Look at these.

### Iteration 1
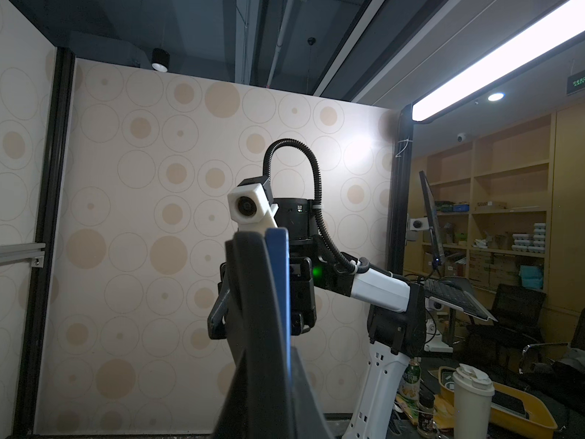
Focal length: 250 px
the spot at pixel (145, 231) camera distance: 670 mm.
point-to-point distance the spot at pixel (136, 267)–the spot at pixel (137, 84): 496 mm.
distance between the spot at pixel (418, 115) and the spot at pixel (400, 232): 334 mm.

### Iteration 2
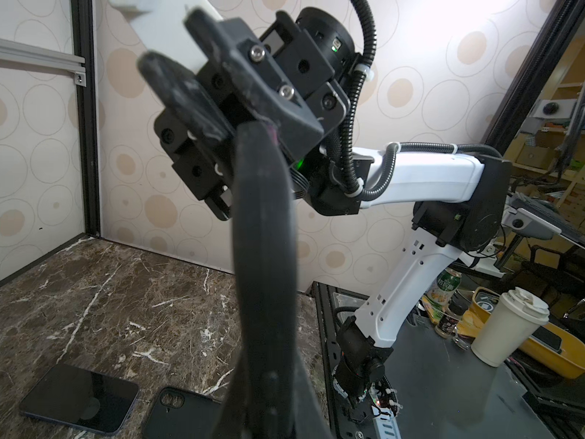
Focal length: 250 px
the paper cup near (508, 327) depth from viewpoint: 675 mm.
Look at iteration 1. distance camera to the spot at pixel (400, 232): 822 mm.
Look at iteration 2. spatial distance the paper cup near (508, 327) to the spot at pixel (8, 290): 1156 mm.
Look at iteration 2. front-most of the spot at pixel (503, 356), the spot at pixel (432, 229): The spot at pixel (432, 229).
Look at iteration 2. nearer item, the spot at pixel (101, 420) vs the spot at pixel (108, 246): The spot at pixel (101, 420).
